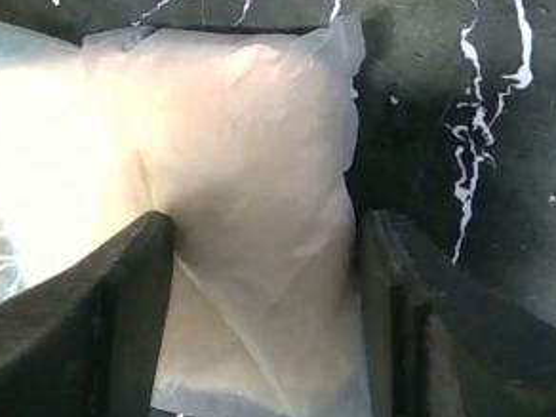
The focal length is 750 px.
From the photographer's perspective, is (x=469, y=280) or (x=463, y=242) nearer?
(x=469, y=280)

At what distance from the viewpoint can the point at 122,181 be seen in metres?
0.15

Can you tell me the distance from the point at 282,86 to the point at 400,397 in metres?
0.05

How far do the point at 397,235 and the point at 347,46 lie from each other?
0.04 metres

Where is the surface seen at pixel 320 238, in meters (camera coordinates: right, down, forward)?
(0.008, 0.005, 0.140)

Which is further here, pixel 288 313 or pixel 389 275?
pixel 288 313

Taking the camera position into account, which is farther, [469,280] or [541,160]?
[541,160]

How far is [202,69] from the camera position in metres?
0.14

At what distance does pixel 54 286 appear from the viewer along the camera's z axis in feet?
0.33

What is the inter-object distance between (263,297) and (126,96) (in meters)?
0.05

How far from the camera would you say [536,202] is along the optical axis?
0.14 m

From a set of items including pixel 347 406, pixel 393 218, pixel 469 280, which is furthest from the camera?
pixel 347 406

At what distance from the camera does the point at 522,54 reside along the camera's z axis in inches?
5.33

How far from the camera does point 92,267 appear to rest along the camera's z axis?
10.9 centimetres

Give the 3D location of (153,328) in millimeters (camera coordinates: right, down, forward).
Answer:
(-22, 21, 137)

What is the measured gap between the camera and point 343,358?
0.495ft

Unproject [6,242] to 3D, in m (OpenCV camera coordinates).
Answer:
(-0.057, 0.007, 0.160)

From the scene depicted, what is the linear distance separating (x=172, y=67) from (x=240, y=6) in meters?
0.02

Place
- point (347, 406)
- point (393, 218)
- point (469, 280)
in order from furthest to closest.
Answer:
point (347, 406)
point (393, 218)
point (469, 280)

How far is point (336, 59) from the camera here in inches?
5.13

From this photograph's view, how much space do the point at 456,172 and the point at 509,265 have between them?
22 mm

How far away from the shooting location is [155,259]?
13.5cm

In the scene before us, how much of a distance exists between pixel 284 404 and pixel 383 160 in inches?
2.07
